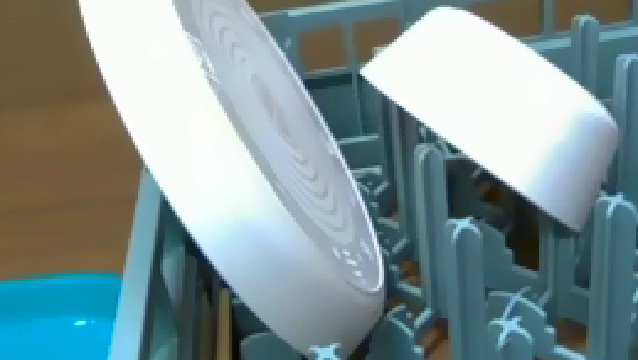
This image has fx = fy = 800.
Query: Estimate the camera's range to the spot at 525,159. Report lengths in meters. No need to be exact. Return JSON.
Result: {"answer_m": 0.31}
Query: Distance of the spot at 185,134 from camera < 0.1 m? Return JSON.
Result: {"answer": false}
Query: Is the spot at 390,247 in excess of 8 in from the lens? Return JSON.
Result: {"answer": true}
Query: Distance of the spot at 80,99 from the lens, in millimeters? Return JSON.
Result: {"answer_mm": 637}
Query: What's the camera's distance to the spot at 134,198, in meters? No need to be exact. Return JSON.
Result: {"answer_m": 0.50}
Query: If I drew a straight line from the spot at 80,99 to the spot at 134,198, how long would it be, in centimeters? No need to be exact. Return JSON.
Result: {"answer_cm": 18}
